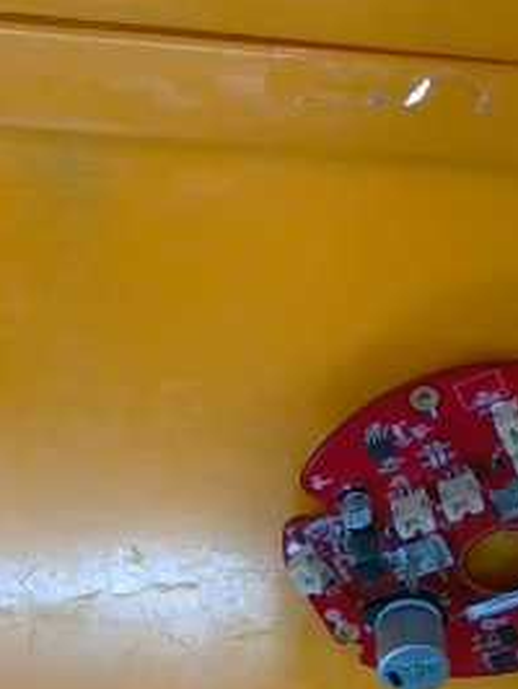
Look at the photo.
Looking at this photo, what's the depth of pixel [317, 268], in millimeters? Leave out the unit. 217
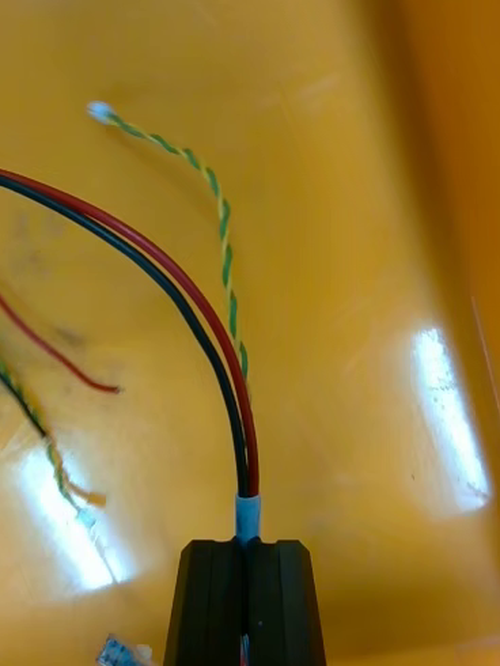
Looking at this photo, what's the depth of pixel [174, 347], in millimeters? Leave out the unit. 152
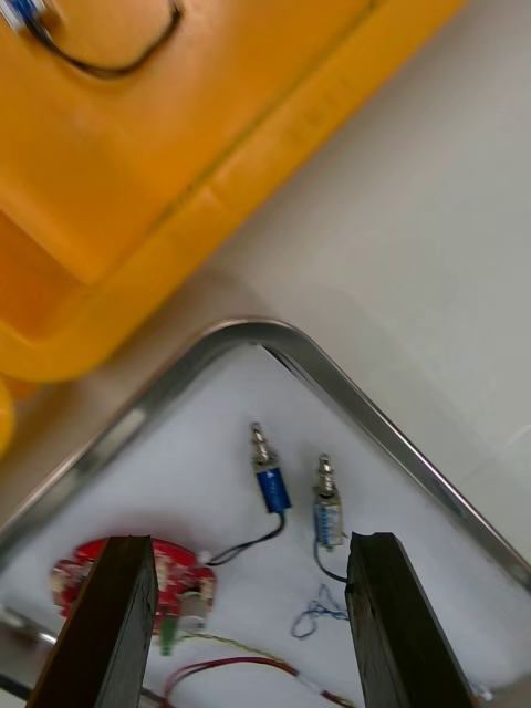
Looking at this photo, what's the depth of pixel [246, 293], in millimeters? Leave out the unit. 211
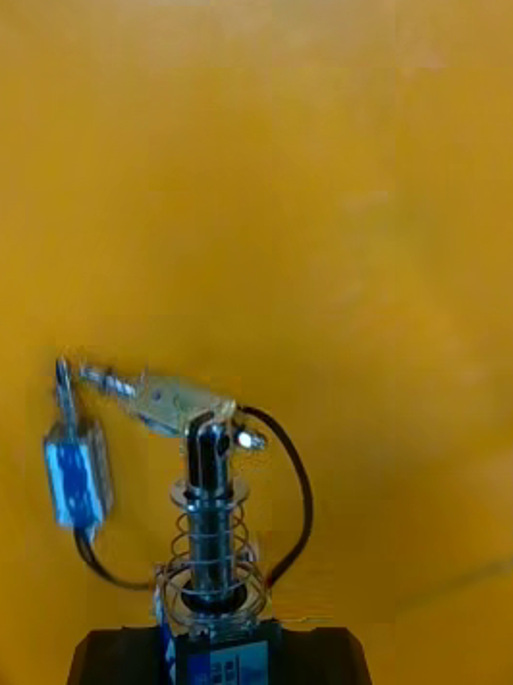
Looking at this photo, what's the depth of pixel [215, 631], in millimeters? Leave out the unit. 100
